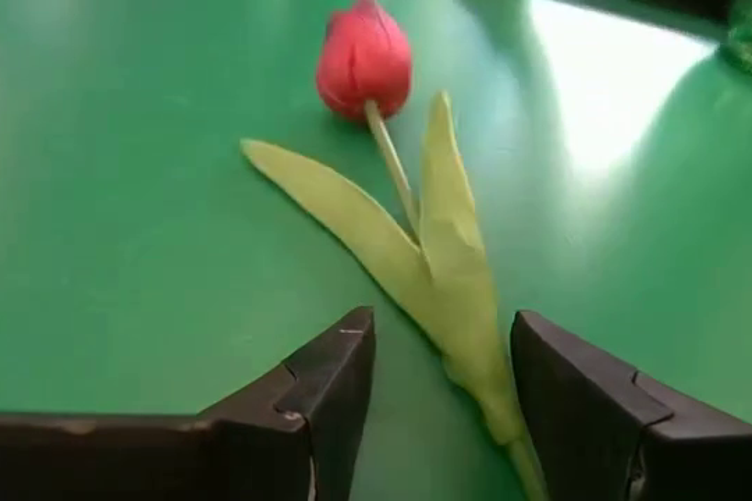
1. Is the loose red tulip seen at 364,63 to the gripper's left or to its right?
Hmm, left.
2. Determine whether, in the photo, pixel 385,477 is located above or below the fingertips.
In the photo, pixel 385,477 is below the fingertips.
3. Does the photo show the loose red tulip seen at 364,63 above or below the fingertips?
In the photo, the loose red tulip seen at 364,63 is above the fingertips.
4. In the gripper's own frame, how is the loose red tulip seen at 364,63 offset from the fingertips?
The gripper should go 18 millimetres left, 64 millimetres up and 55 millimetres forward.
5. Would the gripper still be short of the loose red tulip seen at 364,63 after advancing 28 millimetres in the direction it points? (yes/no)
yes
